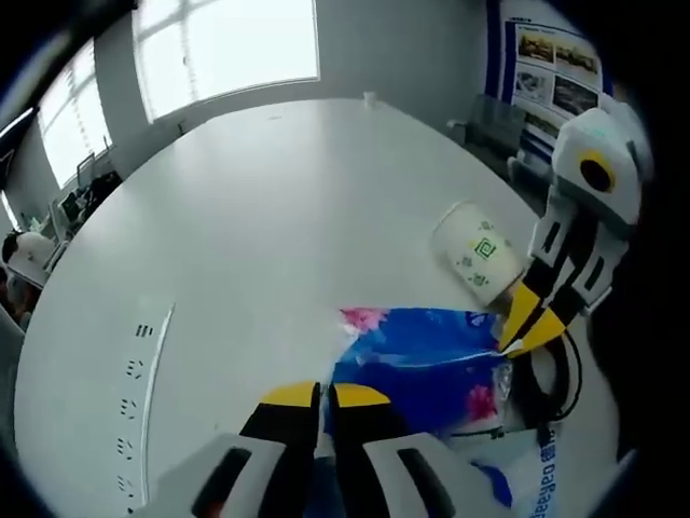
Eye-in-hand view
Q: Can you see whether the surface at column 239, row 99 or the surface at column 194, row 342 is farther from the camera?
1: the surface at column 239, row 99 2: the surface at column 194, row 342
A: 1
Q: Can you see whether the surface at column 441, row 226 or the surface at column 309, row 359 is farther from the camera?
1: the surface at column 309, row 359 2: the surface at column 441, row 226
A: 2
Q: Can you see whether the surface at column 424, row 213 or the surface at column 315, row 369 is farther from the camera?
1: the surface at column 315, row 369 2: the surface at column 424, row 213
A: 2
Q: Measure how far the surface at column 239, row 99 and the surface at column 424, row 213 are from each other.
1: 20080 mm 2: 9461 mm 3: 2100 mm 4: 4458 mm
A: 3
